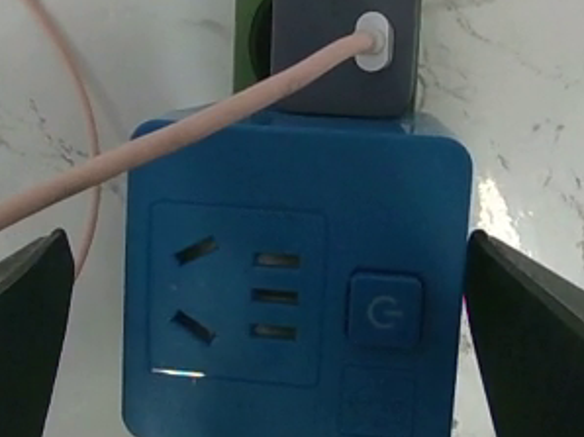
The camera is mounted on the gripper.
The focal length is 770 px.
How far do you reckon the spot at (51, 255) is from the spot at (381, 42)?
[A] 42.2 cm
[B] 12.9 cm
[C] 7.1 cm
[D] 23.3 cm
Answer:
[C] 7.1 cm
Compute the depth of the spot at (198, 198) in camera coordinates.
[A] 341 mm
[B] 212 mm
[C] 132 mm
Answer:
[C] 132 mm
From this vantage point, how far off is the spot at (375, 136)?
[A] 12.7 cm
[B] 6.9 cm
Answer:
[A] 12.7 cm
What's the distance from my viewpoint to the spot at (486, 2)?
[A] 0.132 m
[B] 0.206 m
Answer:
[B] 0.206 m
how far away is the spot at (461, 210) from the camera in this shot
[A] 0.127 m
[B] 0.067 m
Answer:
[A] 0.127 m
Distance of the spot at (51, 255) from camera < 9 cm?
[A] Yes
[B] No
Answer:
[B] No
